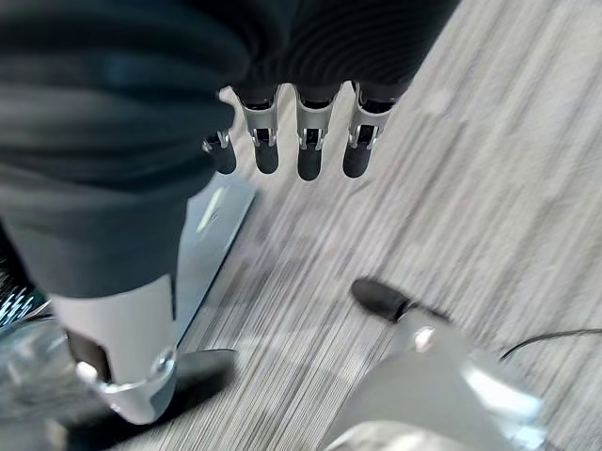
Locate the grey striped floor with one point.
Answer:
(451, 188)

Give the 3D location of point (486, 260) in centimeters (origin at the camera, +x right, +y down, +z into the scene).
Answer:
(36.7, 3.9, 54.2)

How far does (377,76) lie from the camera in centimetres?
8.2

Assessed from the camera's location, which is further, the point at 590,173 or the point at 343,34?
the point at 590,173

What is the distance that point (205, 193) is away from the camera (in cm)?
55.4

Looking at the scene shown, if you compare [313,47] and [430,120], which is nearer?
[313,47]

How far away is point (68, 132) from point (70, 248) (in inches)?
0.84

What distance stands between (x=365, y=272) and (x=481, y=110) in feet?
1.25

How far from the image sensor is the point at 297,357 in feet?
2.16

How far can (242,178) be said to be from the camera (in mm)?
605

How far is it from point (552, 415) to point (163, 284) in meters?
0.69

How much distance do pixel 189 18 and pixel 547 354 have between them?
675 millimetres

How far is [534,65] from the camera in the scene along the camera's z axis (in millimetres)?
542

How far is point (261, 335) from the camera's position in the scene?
2.299 ft

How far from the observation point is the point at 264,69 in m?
0.07

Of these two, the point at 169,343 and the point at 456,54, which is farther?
the point at 456,54

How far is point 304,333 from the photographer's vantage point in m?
0.66

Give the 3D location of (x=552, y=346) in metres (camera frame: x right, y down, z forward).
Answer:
(0.445, 0.178, 0.491)
